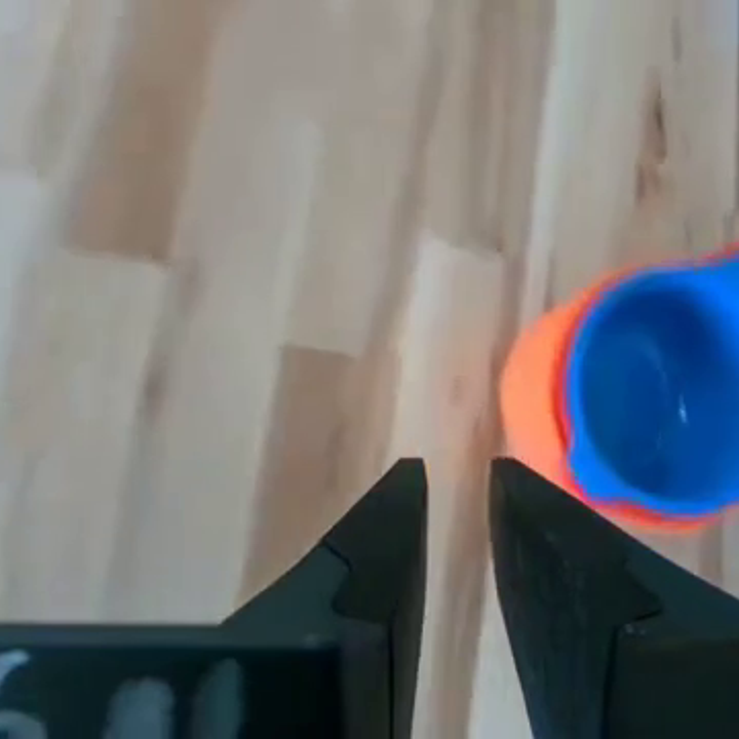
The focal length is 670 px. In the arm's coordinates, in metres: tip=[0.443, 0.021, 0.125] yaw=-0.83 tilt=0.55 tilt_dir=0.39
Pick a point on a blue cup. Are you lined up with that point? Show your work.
Blue cup: pixel (676, 391)
Spot straight below the gripper: (356, 490)
Error right in the picture ≈ 0.110 m
Error up in the picture ≈ 0.035 m
Picture right, in the arm's axes = (cos(yaw), sin(yaw)) = (cos(-0.83), sin(-0.83)) = (0.675, -0.738)
Picture up, in the arm's axes = (-sin(yaw), cos(yaw)) = (0.738, 0.675)
Move = error right * picture right + error up * picture up = 0.110 * (0.675, -0.738) + 0.035 * (0.738, 0.675) = (0.100, -0.058) m
Goal = tip + move = (0.443, 0.021) + (0.100, -0.058) = (0.543, -0.037) m
Distance to move = sqrt(0.100^2 + (-0.058)^2) = 0.116 m
Lined up (within 0.02 m)? 0.116 >= 0.02, so no
